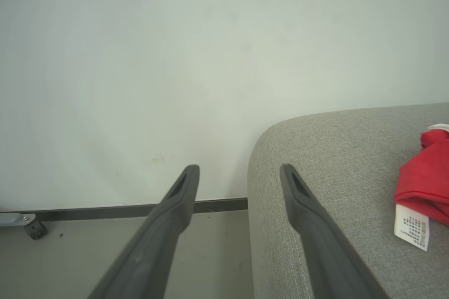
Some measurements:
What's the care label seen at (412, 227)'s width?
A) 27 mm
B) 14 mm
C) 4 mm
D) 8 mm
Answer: A)
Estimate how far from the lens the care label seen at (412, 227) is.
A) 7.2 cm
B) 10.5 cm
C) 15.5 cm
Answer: C)
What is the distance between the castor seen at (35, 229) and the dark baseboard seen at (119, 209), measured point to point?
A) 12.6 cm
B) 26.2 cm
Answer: B)
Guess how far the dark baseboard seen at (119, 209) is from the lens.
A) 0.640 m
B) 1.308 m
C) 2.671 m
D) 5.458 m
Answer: A)
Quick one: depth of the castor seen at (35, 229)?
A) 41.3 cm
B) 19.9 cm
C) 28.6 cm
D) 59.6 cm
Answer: D)
